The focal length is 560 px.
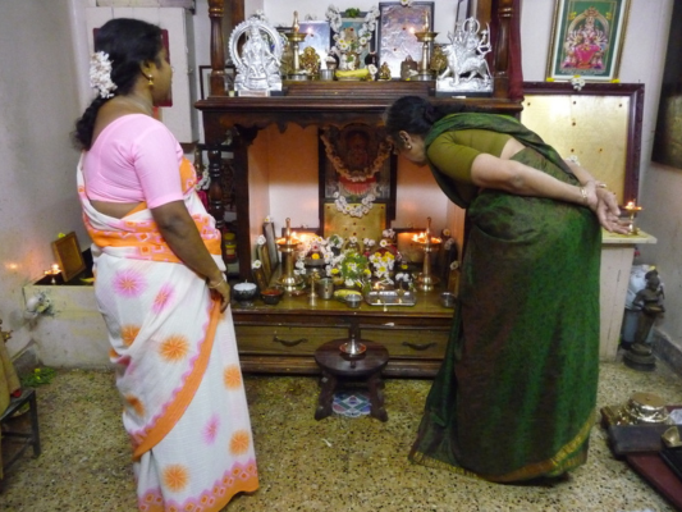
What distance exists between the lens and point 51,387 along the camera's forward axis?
9.21ft

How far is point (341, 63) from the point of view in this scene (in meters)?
2.97

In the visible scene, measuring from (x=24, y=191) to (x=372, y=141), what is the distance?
75.2 inches

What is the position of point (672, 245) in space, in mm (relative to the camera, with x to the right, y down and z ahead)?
(1834, -60, 3070)

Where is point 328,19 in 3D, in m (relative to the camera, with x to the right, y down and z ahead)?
(-0.07, -1.28, 3.02)

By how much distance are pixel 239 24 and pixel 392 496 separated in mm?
2201

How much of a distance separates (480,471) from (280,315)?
1.22m

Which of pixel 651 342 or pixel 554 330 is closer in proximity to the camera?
pixel 554 330

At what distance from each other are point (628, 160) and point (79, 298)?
312 cm

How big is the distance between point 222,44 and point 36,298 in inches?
62.1

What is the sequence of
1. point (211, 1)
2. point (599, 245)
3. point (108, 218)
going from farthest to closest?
point (211, 1), point (599, 245), point (108, 218)

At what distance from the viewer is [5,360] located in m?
2.11

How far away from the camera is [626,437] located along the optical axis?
2256mm

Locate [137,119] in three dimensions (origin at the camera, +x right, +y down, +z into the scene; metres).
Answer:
(-0.57, -0.38, 1.56)

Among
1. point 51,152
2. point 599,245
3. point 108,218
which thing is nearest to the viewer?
point 108,218

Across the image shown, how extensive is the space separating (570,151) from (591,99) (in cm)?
31

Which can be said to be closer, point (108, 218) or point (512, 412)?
point (108, 218)

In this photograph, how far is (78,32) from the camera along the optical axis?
3254 millimetres

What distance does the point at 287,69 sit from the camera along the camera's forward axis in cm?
292

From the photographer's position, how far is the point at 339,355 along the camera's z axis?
253 cm

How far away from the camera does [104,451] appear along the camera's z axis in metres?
2.33

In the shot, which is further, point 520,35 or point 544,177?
point 520,35

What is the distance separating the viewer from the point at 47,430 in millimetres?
2462
